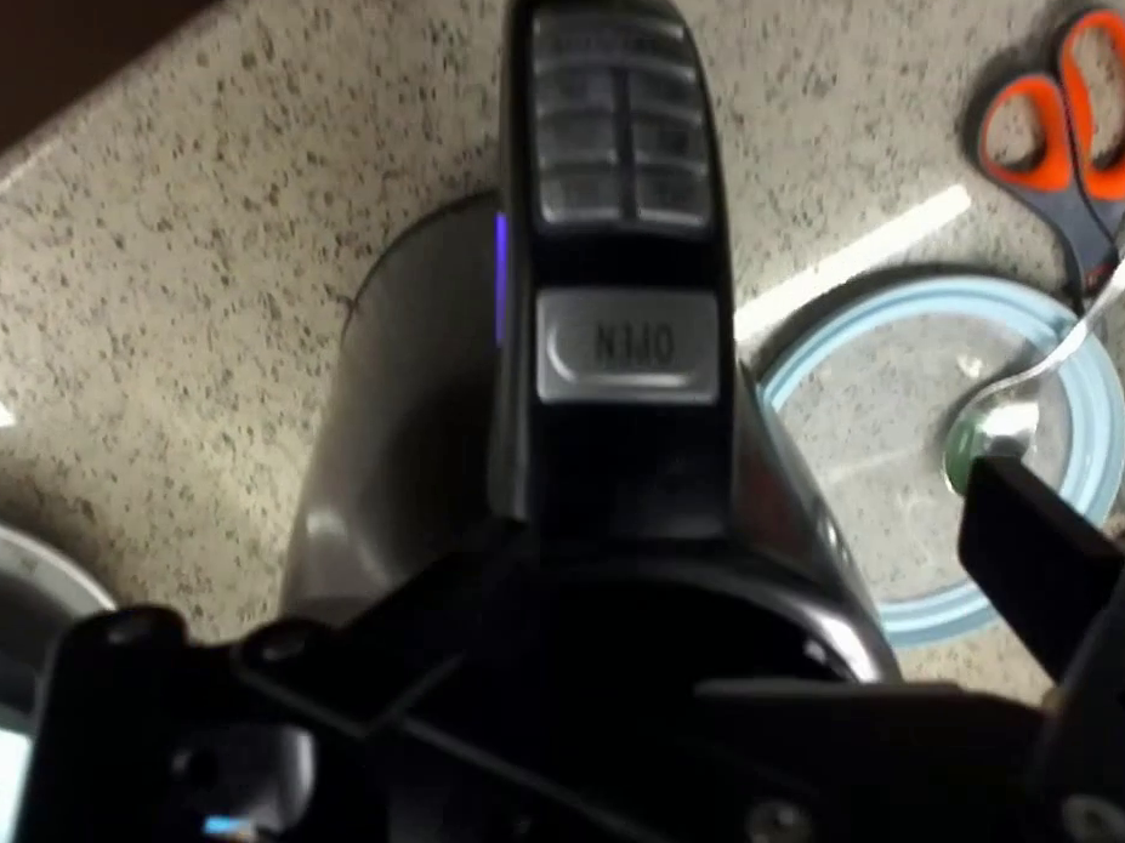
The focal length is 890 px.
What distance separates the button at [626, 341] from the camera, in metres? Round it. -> Roughly 0.15 metres
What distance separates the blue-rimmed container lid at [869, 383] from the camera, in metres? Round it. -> Roughly 0.40 metres
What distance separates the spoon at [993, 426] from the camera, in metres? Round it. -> Roughly 0.40 metres
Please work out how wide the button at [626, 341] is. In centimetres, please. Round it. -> Roughly 2 centimetres
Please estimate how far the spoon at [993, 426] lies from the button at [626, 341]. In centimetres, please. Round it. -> Roughly 30 centimetres
